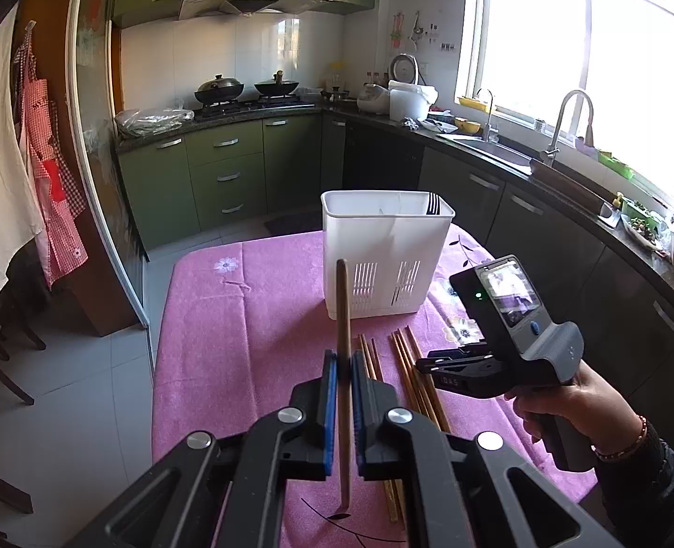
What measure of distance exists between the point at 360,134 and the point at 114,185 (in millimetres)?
1345

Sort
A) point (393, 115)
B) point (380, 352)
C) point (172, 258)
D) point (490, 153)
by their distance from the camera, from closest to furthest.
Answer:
point (380, 352) → point (490, 153) → point (393, 115) → point (172, 258)

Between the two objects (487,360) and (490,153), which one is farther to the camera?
(490,153)

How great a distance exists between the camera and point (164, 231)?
1595 millimetres

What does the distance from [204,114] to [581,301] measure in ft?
6.938

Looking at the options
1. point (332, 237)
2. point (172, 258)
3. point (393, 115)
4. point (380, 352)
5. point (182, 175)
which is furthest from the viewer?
point (172, 258)

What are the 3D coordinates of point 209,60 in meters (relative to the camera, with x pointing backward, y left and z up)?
(-1.477, 0.895, 1.514)

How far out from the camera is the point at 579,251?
654 millimetres

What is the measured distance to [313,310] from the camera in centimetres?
39.7

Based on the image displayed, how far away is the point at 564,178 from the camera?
0.681m

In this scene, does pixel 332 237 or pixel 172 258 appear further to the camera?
pixel 172 258

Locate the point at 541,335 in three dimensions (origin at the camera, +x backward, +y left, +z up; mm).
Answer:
(-188, -165, -48)

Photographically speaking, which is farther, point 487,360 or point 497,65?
point 497,65

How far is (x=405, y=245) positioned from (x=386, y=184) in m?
1.178

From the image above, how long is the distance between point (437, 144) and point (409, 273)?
0.916 meters

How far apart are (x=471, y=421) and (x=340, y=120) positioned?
166.4 cm

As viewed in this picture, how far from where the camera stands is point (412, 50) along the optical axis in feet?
4.807

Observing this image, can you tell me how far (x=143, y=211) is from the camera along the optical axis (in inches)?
56.54

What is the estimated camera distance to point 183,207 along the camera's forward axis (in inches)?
62.06

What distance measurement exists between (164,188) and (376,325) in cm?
161.0

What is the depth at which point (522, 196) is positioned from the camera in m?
0.789

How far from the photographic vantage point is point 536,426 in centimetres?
17.6

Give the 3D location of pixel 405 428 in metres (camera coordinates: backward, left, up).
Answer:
(-0.071, -0.019, -0.043)
